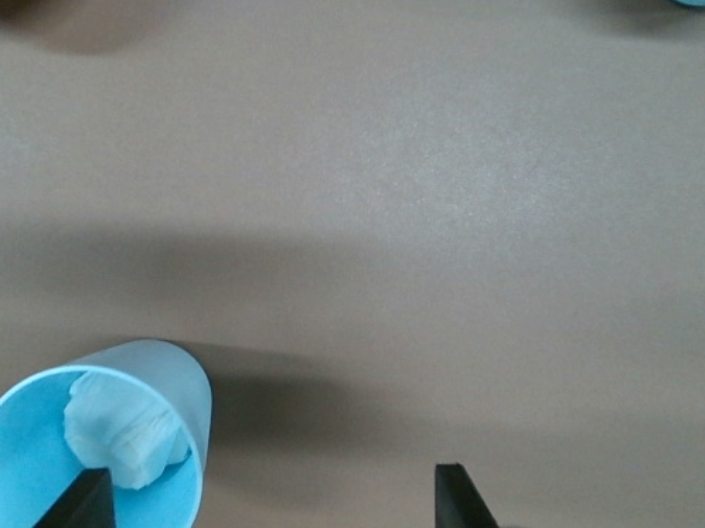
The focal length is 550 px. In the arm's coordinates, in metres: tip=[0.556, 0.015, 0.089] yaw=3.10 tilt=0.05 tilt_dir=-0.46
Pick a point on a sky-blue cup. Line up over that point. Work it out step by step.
Sky-blue cup: pixel (23, 463)
Going straight down, the gripper lands at: (295, 384)
Offset right in the picture ≈ -0.103 m
Offset up in the picture ≈ -0.017 m
Picture right, in the arm's axes = (cos(yaw), sin(yaw)) = (cos(3.10), sin(3.10)) = (-0.999, 0.042)
Picture up, in the arm's axes = (-sin(yaw), cos(yaw)) = (-0.042, -0.999)
Move = offset right × picture right + offset up × picture up = -0.103 × (-0.999, 0.042) + (-0.017) × (-0.042, -0.999) = (0.104, 0.013) m
Target = tip + move = (0.556, 0.015) + (0.104, 0.013) = (0.660, 0.028) m
Distance to move = √(0.104² + 0.013²) = 0.105 m
Already lined up (within 0.02 m)? 0.105 ≥ 0.02, so no
